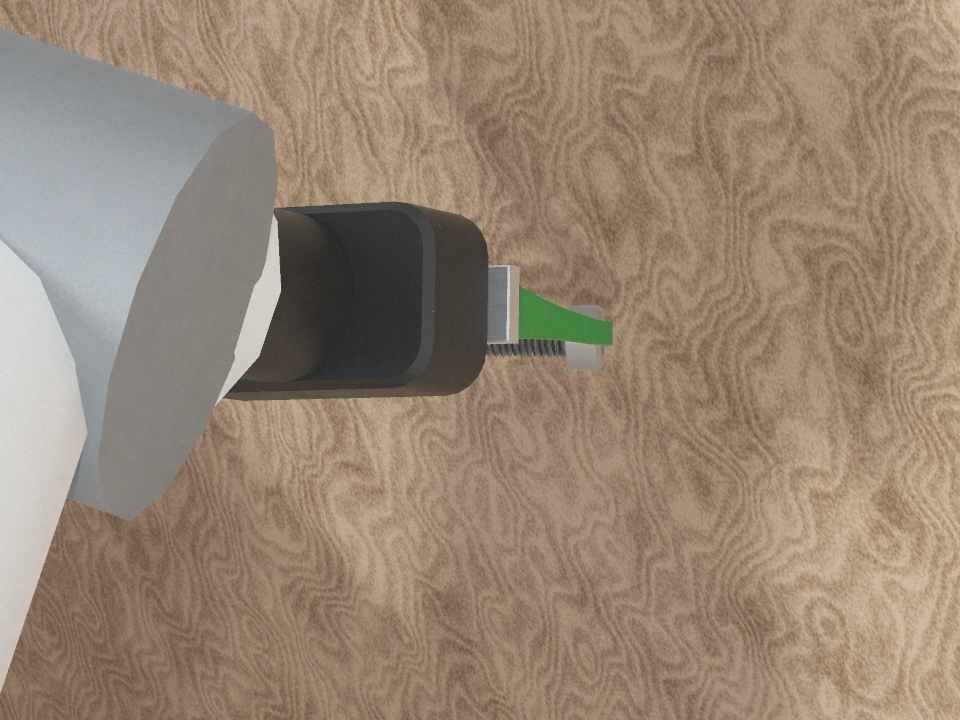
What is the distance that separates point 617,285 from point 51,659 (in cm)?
58.7

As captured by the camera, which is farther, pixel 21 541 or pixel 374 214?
pixel 374 214

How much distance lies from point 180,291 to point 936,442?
0.897 ft

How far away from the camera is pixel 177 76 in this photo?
1385 mm

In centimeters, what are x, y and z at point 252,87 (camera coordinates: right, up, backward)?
(-7.7, 9.2, -133.9)

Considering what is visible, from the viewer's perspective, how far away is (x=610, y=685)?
50.69 inches

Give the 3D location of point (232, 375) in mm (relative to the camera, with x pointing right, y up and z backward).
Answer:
(-60, -4, -953)

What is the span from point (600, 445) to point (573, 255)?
0.067 meters

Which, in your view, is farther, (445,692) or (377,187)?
(445,692)

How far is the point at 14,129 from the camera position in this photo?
868 millimetres

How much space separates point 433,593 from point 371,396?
0.339m

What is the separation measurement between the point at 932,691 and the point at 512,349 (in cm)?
15.4

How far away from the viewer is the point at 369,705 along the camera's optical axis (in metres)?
1.450

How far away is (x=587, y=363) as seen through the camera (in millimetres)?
1122

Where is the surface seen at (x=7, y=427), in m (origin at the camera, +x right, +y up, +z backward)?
(-0.099, -0.014, -0.826)

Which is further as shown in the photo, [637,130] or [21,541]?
[637,130]

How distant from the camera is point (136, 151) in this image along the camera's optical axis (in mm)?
867

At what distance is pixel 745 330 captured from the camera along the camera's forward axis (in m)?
1.136

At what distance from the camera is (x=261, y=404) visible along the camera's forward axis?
4.690ft

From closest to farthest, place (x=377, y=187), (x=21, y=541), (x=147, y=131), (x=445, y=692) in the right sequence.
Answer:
1. (x=21, y=541)
2. (x=147, y=131)
3. (x=377, y=187)
4. (x=445, y=692)

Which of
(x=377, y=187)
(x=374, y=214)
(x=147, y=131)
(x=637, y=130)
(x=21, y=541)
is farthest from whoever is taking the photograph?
(x=377, y=187)

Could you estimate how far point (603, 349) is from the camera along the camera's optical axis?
44.53 inches

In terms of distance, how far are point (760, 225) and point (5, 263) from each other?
31.3 centimetres
